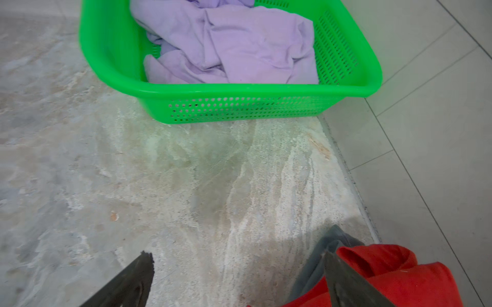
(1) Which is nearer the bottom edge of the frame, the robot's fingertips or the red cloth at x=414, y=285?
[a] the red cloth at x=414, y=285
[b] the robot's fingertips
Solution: a
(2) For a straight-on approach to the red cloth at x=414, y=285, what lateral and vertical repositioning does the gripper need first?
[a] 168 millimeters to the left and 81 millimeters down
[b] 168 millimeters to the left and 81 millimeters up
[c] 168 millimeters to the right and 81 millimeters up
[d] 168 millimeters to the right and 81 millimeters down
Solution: d
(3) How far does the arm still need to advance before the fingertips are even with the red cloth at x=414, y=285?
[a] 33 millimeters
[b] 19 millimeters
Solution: a
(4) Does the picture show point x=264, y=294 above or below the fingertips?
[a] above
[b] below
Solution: b
